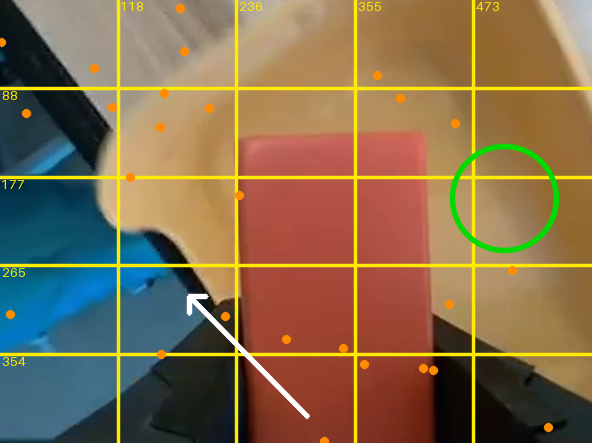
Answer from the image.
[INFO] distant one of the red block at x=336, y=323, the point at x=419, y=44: the point at x=419, y=44
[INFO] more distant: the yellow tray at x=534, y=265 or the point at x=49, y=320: the point at x=49, y=320
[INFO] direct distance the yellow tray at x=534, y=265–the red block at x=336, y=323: 0.170 meters
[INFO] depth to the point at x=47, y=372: 1.068 meters
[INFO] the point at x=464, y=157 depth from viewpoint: 0.223 meters
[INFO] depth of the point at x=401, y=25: 0.212 meters
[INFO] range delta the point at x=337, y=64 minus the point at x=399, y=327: 0.138 meters
